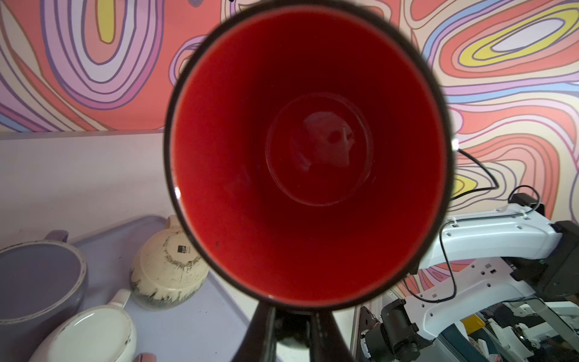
Tell me how far into the scene the point at x=148, y=223 sits, measured from the camera. I need it in centimeters. About 37.2 cm
What's the straight distance from the point at x=148, y=223 over to the point at x=509, y=174 in centimeters? About 89.0 cm
Can you see whether the point at x=456, y=296 or the point at x=116, y=68 is farther from the camera? The point at x=116, y=68
